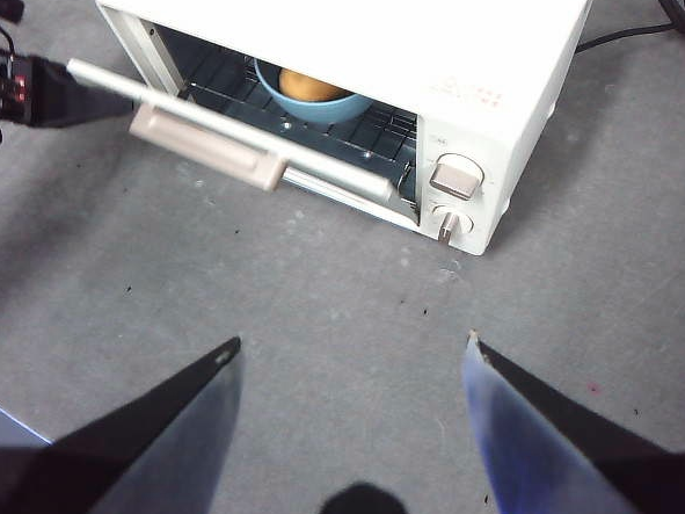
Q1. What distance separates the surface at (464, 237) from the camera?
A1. 46.3 centimeters

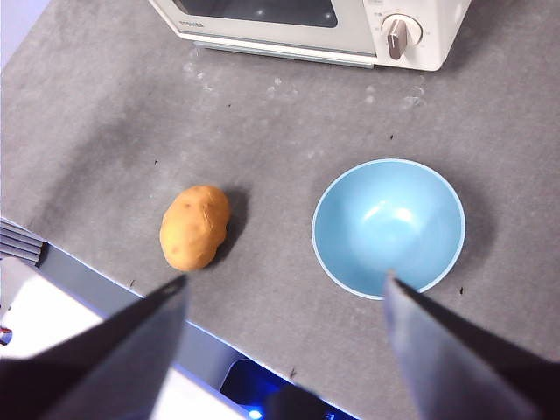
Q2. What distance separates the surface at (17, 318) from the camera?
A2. 49.5 centimeters

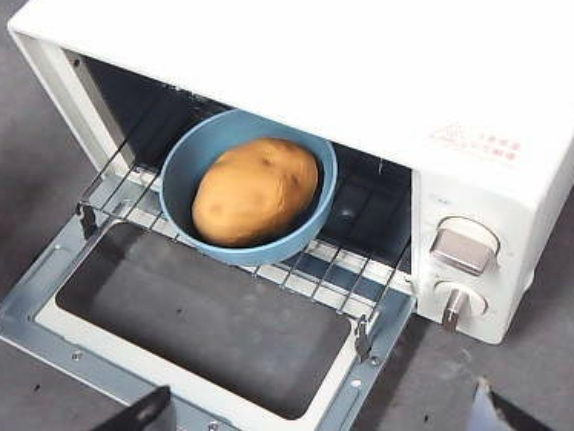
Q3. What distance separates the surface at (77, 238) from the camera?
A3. 60.1 centimeters

